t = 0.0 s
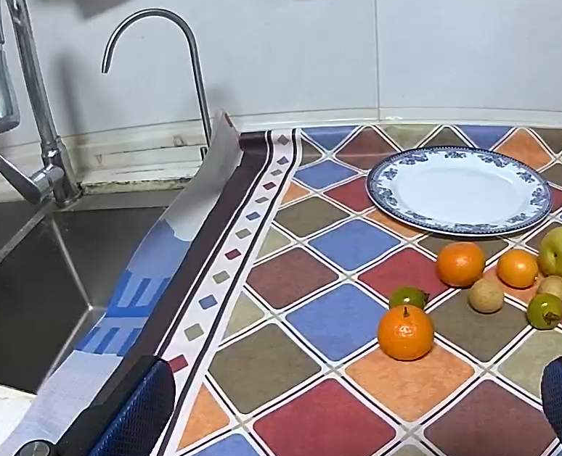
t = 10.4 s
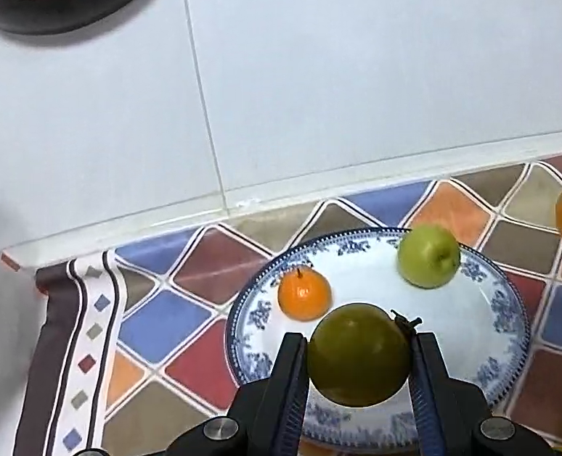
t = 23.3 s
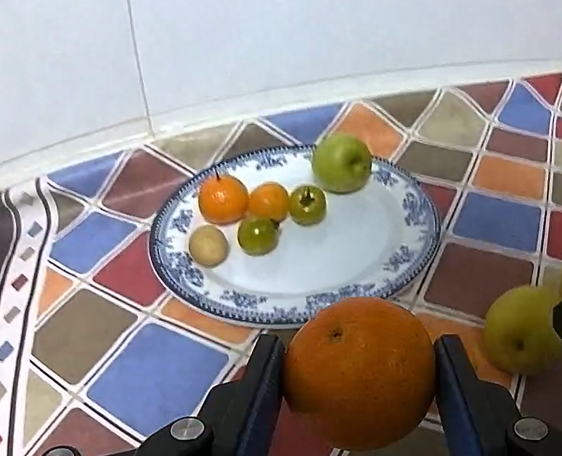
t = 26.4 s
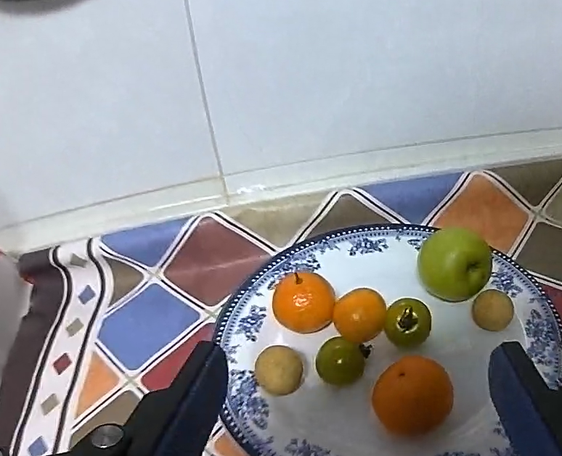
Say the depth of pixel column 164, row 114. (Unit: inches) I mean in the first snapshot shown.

26.3

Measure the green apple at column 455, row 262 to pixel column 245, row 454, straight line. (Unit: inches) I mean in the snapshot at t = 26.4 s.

6.6

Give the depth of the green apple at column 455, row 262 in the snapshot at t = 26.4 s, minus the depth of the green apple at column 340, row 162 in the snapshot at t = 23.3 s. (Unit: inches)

-3.6

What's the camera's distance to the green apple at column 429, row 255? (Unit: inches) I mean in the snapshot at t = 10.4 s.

12.5

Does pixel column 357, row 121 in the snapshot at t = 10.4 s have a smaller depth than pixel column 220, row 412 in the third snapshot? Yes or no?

no

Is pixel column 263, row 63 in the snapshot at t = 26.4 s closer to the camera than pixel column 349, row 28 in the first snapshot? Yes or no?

yes

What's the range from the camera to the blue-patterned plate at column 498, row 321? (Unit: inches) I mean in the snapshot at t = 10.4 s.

11.3

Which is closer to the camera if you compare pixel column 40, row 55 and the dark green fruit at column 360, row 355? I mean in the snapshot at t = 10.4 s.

dark green fruit at column 360, row 355

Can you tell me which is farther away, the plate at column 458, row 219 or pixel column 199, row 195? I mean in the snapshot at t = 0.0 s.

pixel column 199, row 195

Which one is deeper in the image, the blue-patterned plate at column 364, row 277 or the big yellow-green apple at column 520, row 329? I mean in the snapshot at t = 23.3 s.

blue-patterned plate

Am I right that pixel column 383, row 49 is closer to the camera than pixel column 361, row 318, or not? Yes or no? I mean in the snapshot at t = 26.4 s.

no

